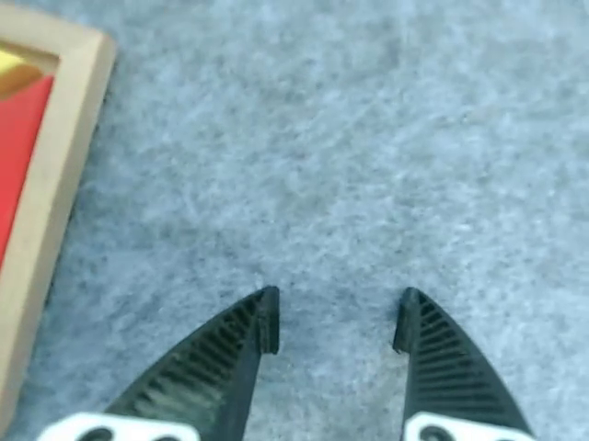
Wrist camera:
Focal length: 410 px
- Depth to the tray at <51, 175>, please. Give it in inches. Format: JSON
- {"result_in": 4.3}
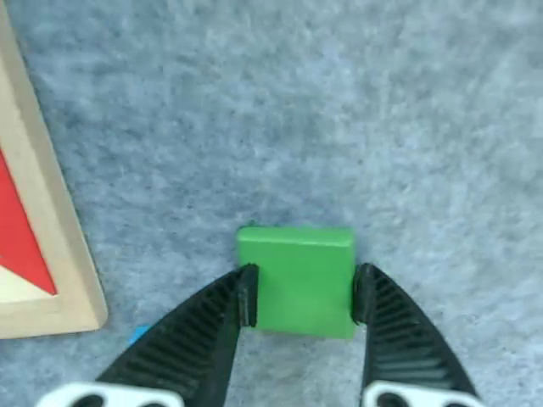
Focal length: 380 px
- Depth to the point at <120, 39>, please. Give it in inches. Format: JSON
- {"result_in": 4.1}
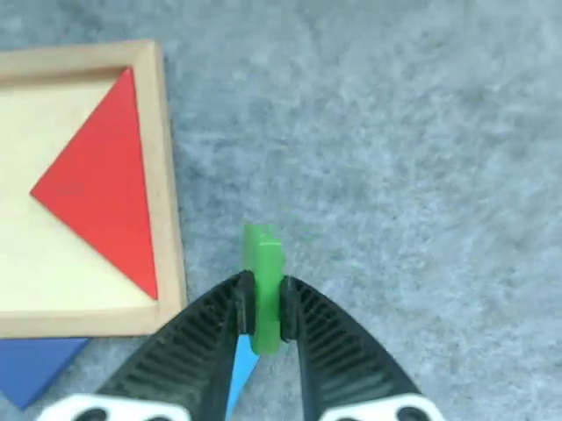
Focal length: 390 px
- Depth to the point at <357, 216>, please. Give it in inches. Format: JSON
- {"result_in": 6.4}
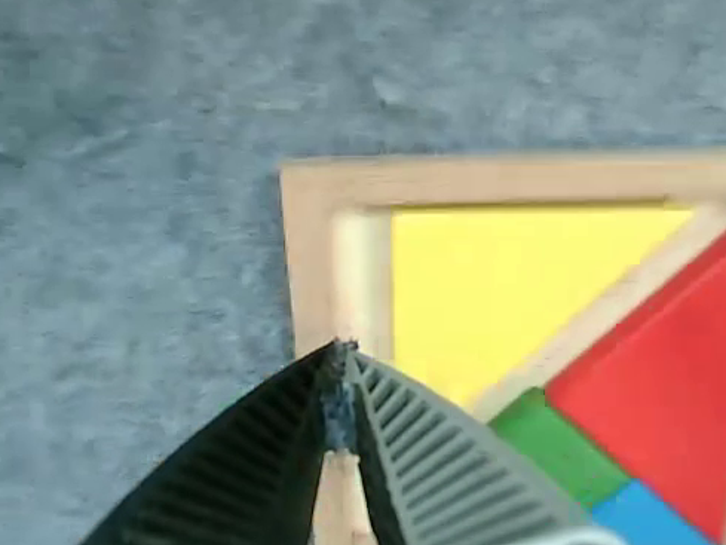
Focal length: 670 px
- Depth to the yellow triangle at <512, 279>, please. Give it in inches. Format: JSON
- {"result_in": 6.4}
